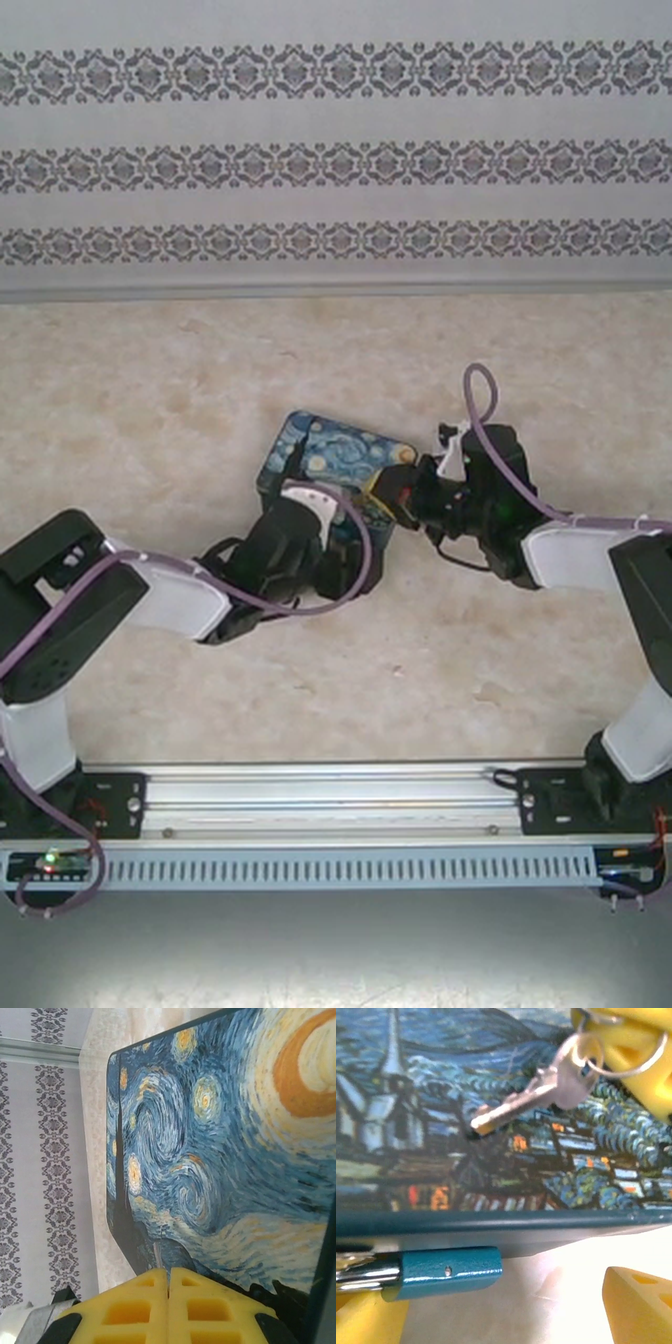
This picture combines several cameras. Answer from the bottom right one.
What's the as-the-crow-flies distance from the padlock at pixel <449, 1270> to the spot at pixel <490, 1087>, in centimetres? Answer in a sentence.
The Euclidean distance from the padlock at pixel <449, 1270> to the spot at pixel <490, 1087> measures 4.2 centimetres.
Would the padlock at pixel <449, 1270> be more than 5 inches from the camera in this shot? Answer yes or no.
no
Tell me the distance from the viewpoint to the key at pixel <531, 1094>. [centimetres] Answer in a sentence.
The z-distance from the camera to the key at pixel <531, 1094> is 5.2 centimetres.
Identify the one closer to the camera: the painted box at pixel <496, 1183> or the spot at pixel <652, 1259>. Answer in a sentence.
Out of the painted box at pixel <496, 1183> and the spot at pixel <652, 1259>, closest to the camera is the painted box at pixel <496, 1183>.
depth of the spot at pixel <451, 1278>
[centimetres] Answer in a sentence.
The spot at pixel <451, 1278> appears at a camera distance of 6.6 centimetres.
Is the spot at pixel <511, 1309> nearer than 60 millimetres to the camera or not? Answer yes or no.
no
